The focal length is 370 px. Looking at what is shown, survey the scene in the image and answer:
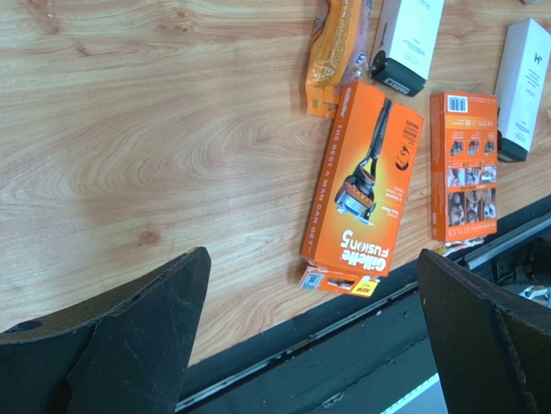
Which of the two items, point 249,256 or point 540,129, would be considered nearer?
point 249,256

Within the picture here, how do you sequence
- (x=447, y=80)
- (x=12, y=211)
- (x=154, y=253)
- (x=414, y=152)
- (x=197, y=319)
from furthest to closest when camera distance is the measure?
(x=447, y=80), (x=414, y=152), (x=154, y=253), (x=12, y=211), (x=197, y=319)

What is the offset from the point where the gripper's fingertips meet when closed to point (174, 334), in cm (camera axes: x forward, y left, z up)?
(-3.3, 4.5, -1.8)

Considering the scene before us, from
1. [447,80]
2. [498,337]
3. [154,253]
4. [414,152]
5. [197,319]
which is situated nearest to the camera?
[498,337]

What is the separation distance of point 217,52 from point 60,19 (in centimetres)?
10.9

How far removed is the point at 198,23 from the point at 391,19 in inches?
7.43

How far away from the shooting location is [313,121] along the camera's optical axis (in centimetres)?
35.9

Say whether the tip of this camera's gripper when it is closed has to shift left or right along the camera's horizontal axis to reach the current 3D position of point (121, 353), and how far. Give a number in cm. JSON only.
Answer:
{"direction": "left", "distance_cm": 4.9}

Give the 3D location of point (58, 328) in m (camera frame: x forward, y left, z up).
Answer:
(0.076, 0.041, -0.023)

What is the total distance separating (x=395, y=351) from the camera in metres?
0.420

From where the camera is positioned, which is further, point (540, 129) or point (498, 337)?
point (540, 129)

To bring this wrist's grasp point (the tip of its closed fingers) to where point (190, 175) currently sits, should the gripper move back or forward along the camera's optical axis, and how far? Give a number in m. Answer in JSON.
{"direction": "forward", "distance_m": 0.166}

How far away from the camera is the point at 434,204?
0.430 meters

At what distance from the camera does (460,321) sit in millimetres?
100

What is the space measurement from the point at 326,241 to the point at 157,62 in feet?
0.671

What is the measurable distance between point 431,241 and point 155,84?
0.346 m

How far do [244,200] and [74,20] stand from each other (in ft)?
0.582

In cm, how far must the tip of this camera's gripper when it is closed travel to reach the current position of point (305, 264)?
22.1

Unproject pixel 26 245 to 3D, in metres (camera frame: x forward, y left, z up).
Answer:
(0.271, 0.168, -0.027)

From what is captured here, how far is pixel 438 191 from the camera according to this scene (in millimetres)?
422

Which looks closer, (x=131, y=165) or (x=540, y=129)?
(x=131, y=165)

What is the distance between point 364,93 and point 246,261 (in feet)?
0.628

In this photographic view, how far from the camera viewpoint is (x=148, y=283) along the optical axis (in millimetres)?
107

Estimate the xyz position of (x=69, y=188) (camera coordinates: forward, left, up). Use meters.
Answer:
(0.279, 0.145, 0.013)

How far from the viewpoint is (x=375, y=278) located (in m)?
0.385

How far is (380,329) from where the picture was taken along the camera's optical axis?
41.0 centimetres

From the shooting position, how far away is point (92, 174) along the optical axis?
28.5cm
